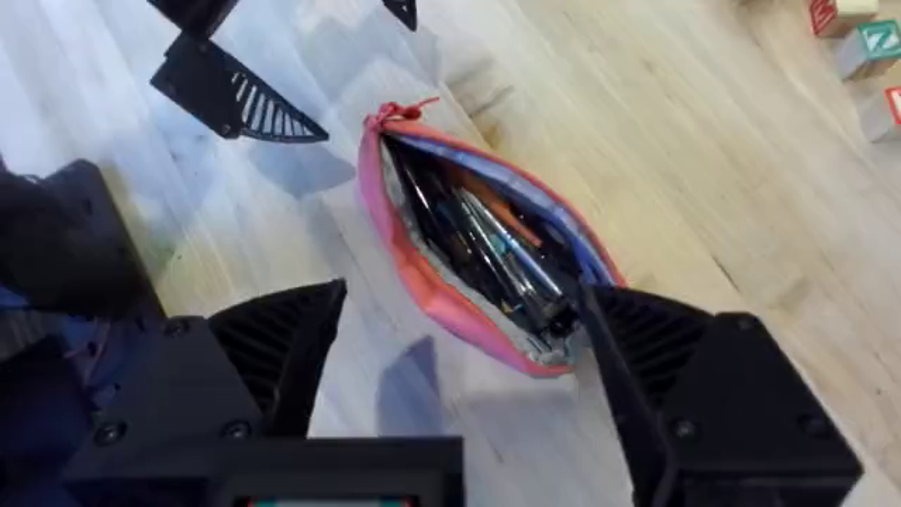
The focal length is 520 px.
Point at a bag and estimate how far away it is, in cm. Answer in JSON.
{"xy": [470, 218], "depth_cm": 37.0}
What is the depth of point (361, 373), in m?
0.385
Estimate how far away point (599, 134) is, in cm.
41.4
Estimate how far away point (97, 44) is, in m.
0.472
